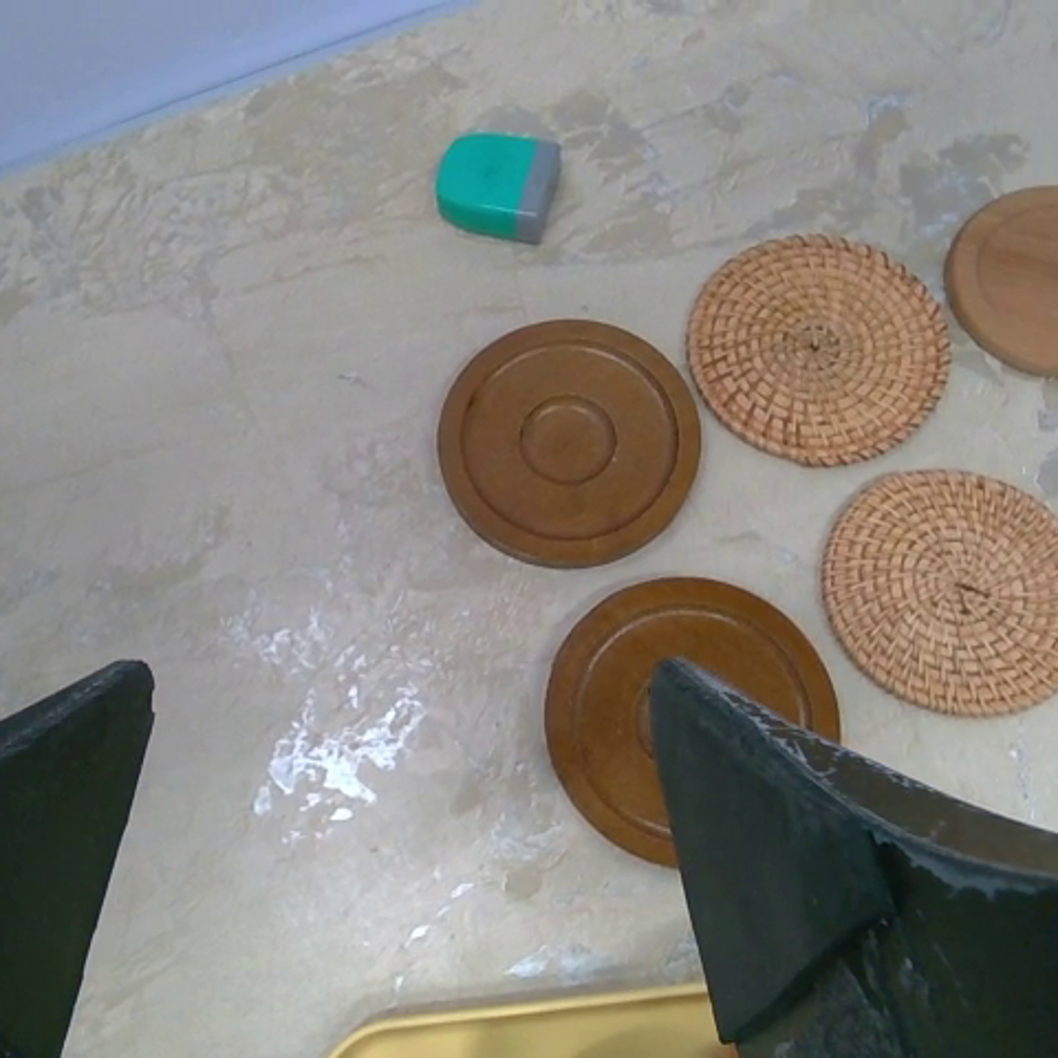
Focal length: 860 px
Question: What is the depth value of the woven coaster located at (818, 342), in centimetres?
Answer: The woven coaster located at (818, 342) sits about 36.4 centimetres away.

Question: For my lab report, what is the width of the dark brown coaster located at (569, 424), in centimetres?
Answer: Approximately 10.9 centimetres.

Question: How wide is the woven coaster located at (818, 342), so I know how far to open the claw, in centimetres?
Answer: Just about 10.7 centimetres.

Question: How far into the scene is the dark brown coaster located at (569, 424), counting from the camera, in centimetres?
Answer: The camera is 36.6 centimetres from the dark brown coaster located at (569, 424).

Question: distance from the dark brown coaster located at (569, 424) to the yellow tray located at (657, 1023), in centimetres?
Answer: Estimated: 23.1 centimetres.

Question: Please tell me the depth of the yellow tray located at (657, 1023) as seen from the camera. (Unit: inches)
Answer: It's about 11.8 inches away.

